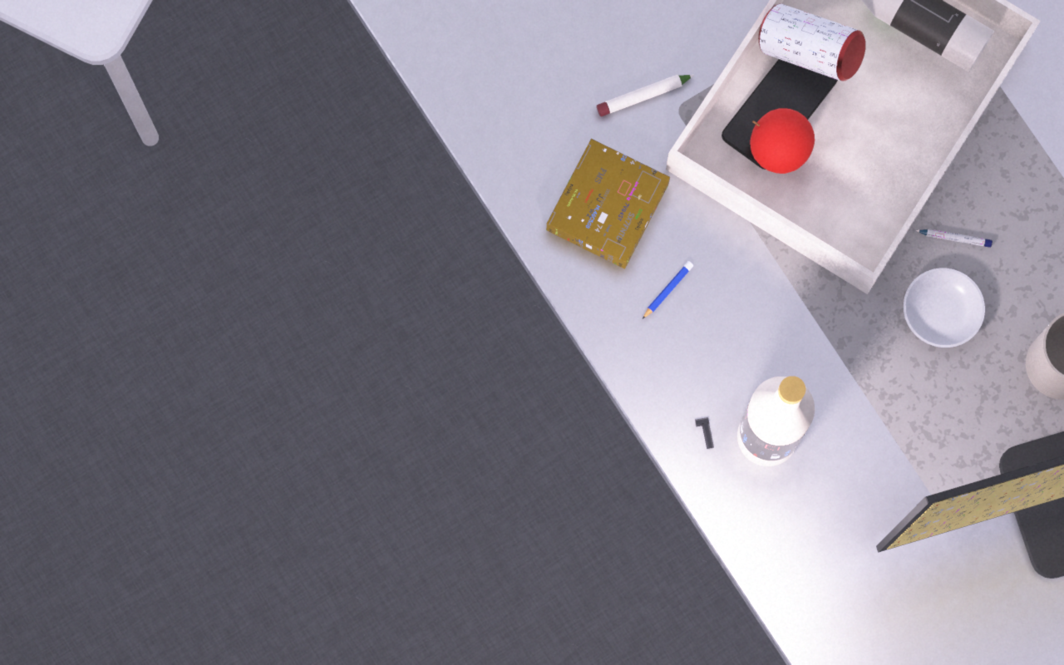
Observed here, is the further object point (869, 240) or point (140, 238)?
point (140, 238)

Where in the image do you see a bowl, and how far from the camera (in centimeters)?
[943, 307], 321.7 centimeters

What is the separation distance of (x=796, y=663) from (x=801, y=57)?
0.749m

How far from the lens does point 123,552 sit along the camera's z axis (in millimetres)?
4033

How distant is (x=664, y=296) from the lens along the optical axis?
126.58 inches

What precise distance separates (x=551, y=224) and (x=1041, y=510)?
701 mm

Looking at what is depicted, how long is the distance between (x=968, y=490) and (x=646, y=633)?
1415mm

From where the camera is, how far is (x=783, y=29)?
3.200m

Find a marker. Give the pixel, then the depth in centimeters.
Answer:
(642, 94), 326.4 centimeters

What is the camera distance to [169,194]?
415.9 centimetres

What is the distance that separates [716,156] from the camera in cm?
326.0

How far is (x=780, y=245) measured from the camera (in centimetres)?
323.8

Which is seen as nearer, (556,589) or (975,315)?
(975,315)

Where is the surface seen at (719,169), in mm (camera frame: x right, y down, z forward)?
(238, -206, 3256)

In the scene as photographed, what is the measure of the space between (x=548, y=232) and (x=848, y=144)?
399mm

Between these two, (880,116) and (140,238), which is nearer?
(880,116)

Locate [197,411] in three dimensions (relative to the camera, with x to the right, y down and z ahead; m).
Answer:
(-0.532, 0.126, 4.081)

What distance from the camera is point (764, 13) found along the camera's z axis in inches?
126.99

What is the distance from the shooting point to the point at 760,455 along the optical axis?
311.7 centimetres
